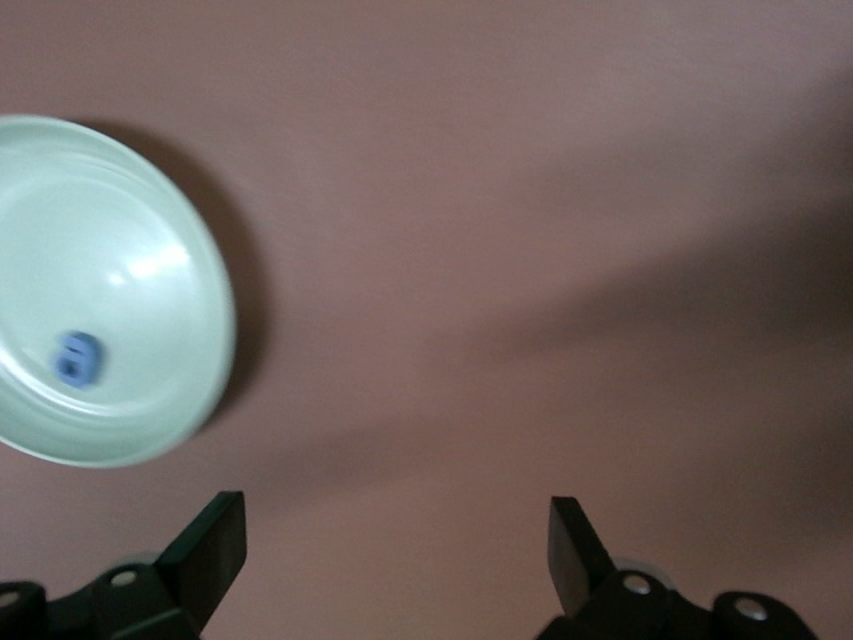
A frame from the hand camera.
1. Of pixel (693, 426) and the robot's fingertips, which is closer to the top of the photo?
pixel (693, 426)
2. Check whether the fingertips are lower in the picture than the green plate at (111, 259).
yes
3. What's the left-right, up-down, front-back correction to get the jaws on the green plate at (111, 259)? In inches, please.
6.9 in left, 3.5 in up, 5.6 in forward
